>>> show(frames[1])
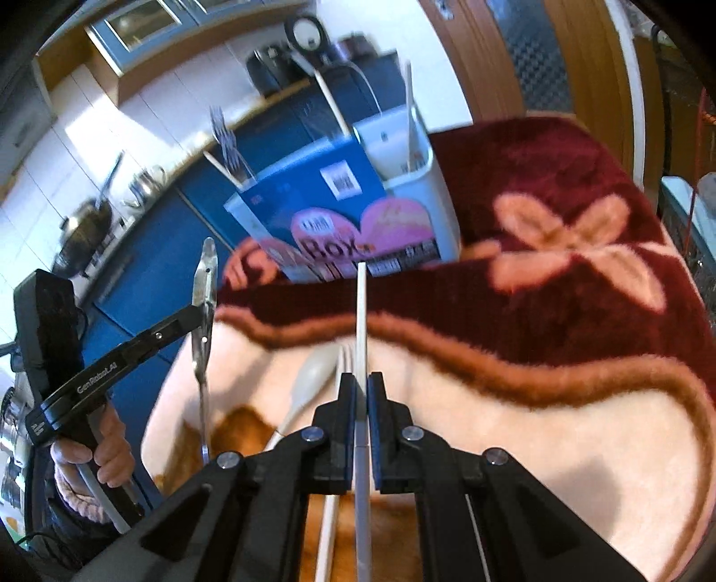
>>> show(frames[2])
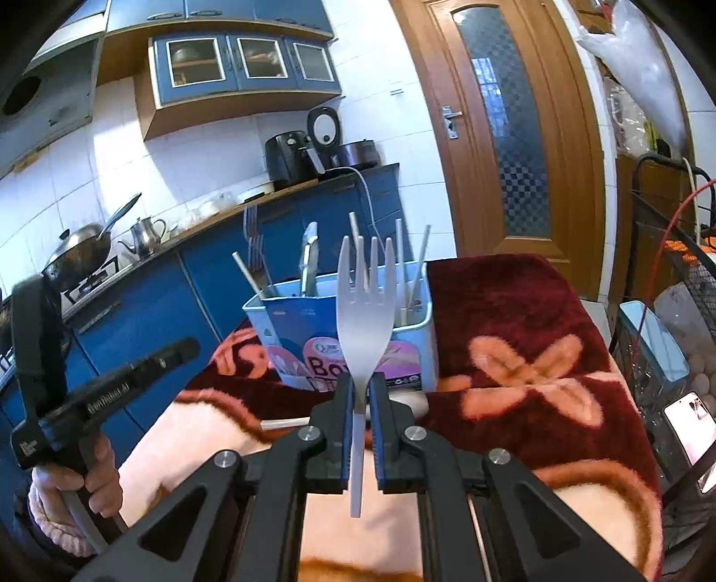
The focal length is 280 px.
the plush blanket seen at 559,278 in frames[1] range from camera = 14.8 centimetres
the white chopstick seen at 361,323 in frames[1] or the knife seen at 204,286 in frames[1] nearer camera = the white chopstick
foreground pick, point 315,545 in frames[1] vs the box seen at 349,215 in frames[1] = point 315,545 in frames[1]
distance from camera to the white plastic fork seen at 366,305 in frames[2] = 14.0 centimetres
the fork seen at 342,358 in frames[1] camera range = 19.5 centimetres
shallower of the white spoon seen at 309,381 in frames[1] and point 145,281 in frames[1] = the white spoon seen at 309,381 in frames[1]
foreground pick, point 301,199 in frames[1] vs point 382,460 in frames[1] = point 382,460 in frames[1]
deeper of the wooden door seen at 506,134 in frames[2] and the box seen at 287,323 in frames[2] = the wooden door
